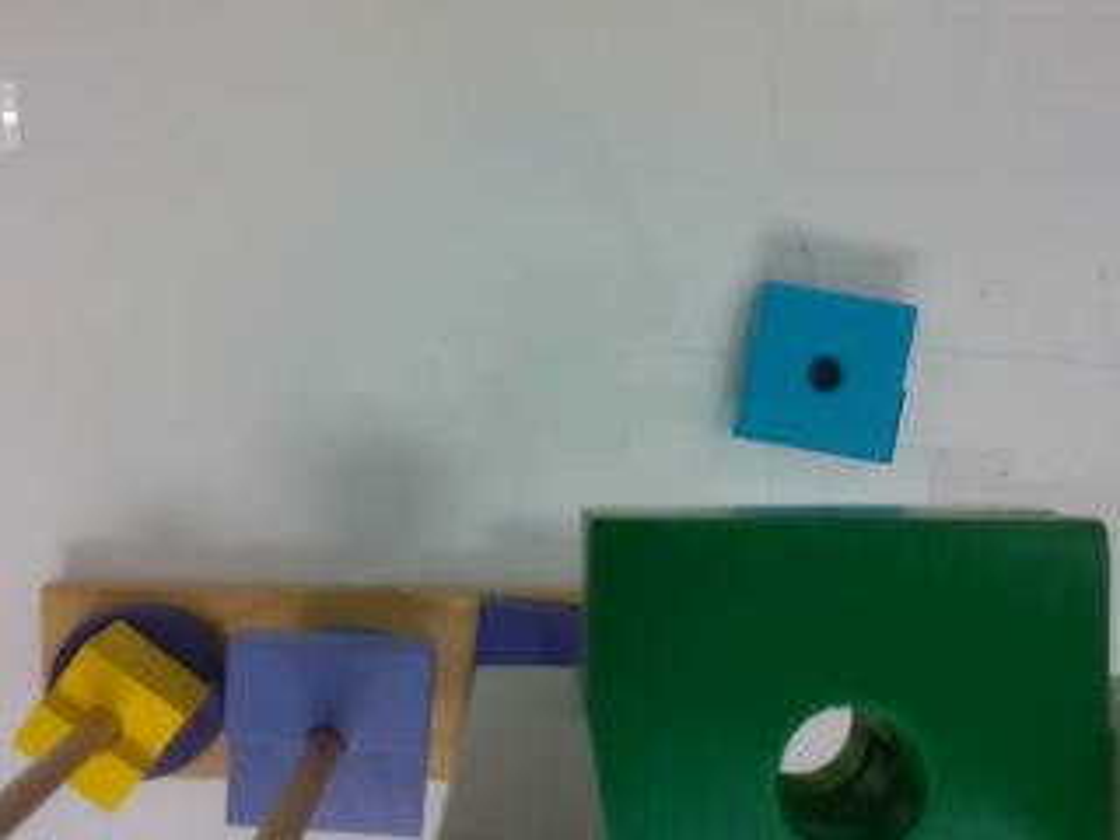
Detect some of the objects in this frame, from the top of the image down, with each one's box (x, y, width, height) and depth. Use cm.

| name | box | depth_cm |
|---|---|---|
| blue square block | [735, 280, 182, 182] | 48.3 |
| wooden peg board | [42, 581, 441, 199] | 48.0 |
| purple square block | [476, 598, 108, 67] | 46.8 |
| dark purple round disc | [49, 602, 175, 175] | 45.5 |
| yellow block | [14, 623, 196, 189] | 42.5 |
| blue square block | [224, 630, 210, 206] | 40.8 |

